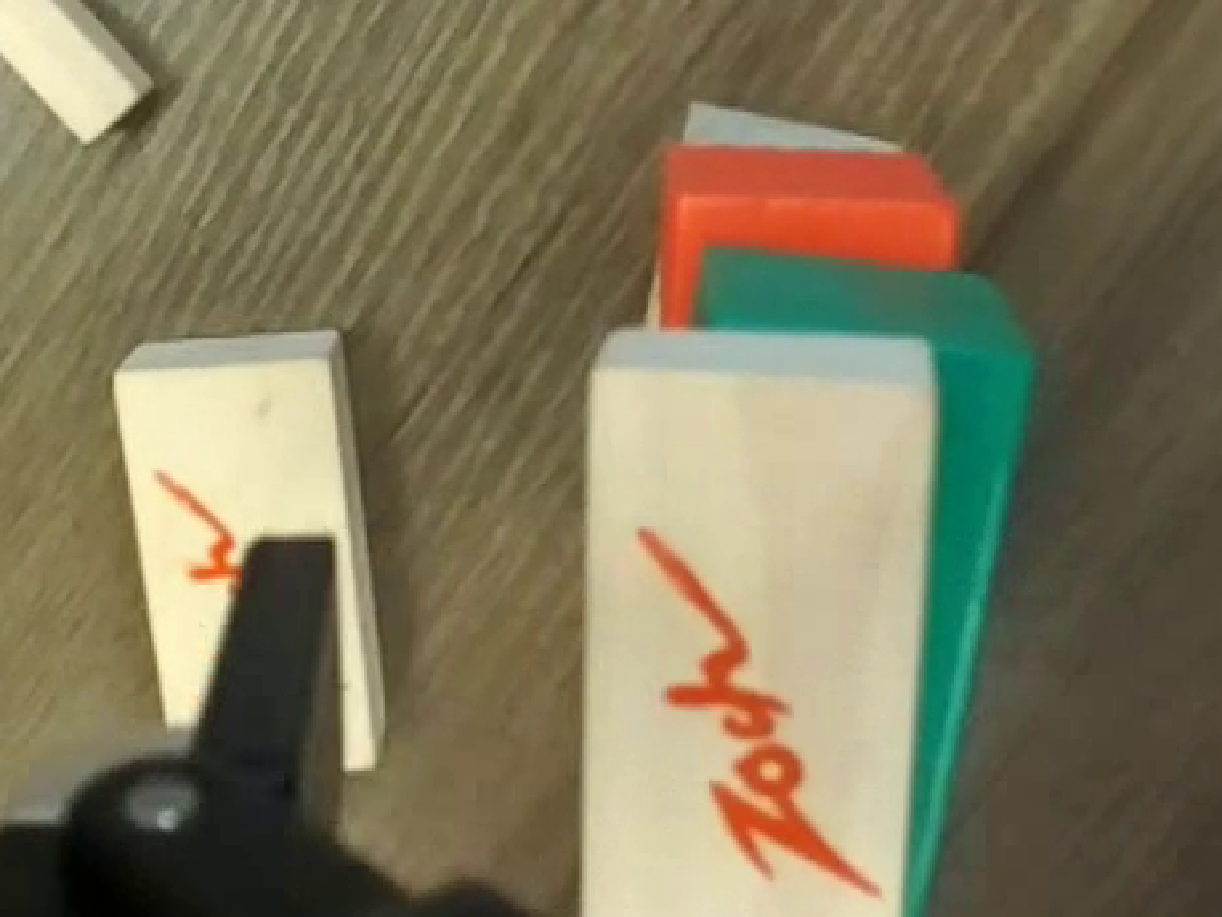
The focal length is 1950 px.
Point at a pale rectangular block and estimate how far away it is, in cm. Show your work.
Pixel: (758, 434)
Opposite edges: (584, 664), (918, 679)
Span in the image = sqrt((918 - 584)**2 + (679 - 664)**2) = 334 px
Physical span ~ 3.0 cm
Depth = focal length * physical span / span in the image = 1950 * 3.0 / 334 = 17.5 cm
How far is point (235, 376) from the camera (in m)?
0.251
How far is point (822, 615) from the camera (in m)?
0.174
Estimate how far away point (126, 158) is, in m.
0.259
